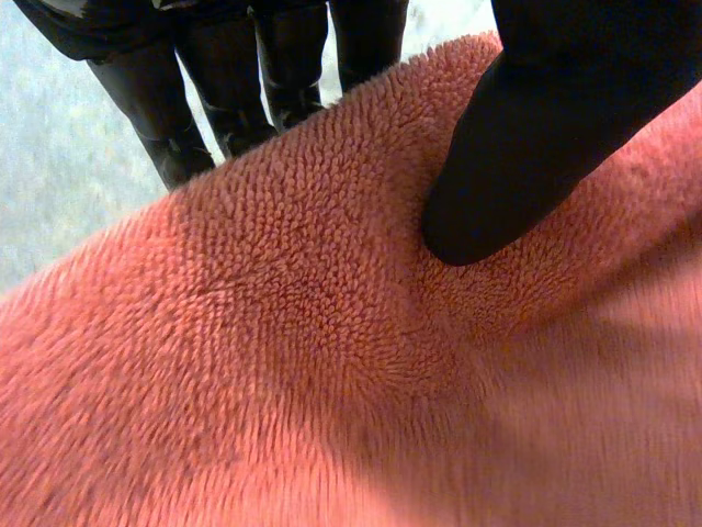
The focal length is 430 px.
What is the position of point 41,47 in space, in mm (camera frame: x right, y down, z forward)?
(-318, -224, 437)

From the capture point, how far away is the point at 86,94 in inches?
17.76

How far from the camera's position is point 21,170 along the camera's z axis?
0.424m

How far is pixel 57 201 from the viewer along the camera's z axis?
0.435 m

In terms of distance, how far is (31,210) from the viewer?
16.76 inches

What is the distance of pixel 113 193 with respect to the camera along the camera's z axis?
45.7 cm

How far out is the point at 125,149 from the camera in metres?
0.464

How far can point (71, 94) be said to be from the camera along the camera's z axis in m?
0.445

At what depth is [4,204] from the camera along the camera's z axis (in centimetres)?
41.7

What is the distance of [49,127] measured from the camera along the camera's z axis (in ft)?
1.430
